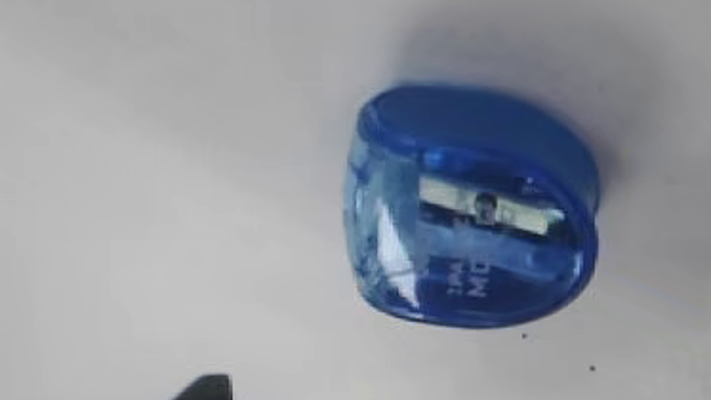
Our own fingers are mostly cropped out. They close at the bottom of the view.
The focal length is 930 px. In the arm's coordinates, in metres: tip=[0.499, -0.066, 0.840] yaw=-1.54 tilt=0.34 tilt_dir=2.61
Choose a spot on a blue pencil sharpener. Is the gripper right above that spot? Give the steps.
Blue pencil sharpener: at (469, 185)
Going straight down, the gripper lands at: (502, 244)
Offset right in the picture ≈ -0.006 m
Offset up in the picture ≈ 0.010 m
Picture right, in the arm's axes = (cos(yaw), sin(yaw)) = (cos(-1.54), sin(-1.54)) = (0.031, -1.000)
Picture up, in the arm's axes = (-sin(yaw), cos(yaw)) = (1.000, 0.031)
Move = offset right × picture right + offset up × picture up = -0.006 × (0.031, -1.000) + 0.010 × (1.000, 0.031) = (0.010, 0.006) m
Goal = tip + move = (0.499, -0.066) + (0.010, 0.006) = (0.509, -0.060) m
Distance to move = √(0.010² + 0.006²) = 0.012 m
Lined up (within 0.02 m)? 0.012 < 0.02, so yes
